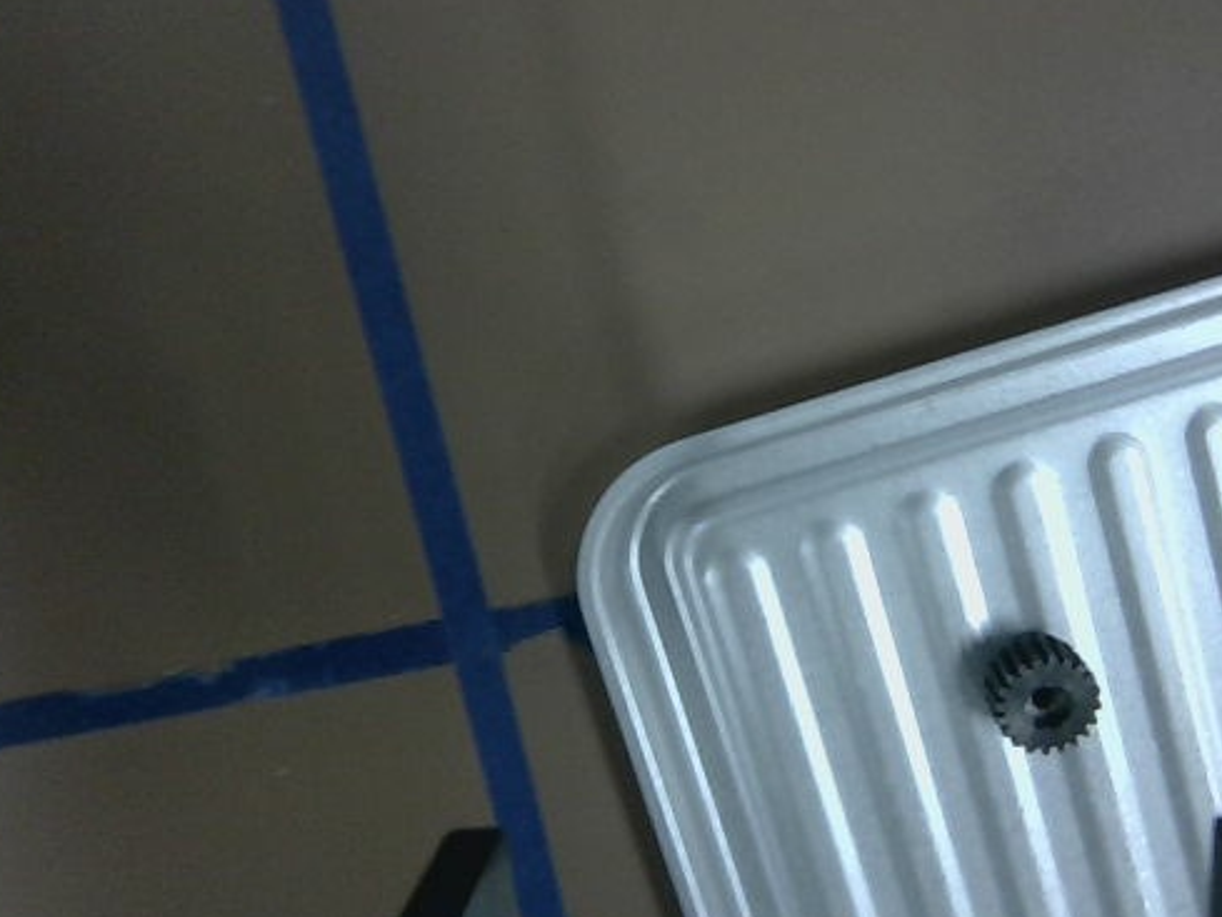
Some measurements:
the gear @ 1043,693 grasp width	20 mm
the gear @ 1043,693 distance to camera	230 mm
